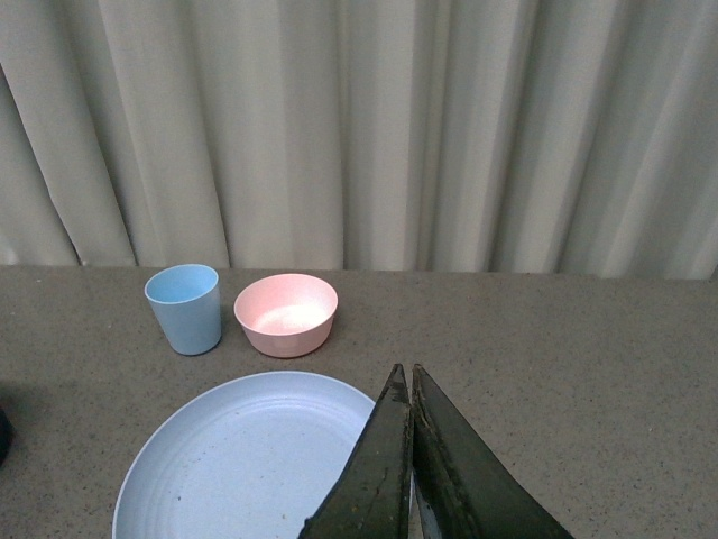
How far off is the point at (587, 334) from whoever took this picture, in metres? Round it.
0.55 meters
How far does the camera sit from the point at (201, 135), in metres? Round it.
0.58 meters
Find the depth of the point at (338, 170). Use metres. Round it.
0.61 meters
